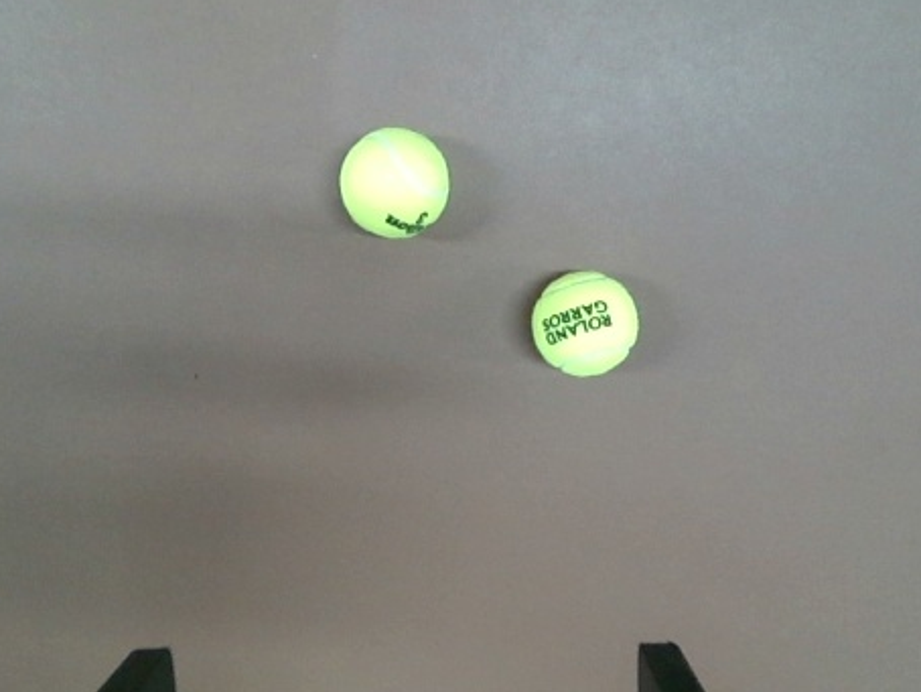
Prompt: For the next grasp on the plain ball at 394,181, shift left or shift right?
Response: left

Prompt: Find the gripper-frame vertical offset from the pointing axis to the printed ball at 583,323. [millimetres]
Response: up by 52mm

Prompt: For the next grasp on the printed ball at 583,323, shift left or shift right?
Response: right

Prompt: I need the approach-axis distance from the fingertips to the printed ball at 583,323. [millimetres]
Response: 329mm

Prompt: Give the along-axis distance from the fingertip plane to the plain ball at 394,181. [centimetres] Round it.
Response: 32cm

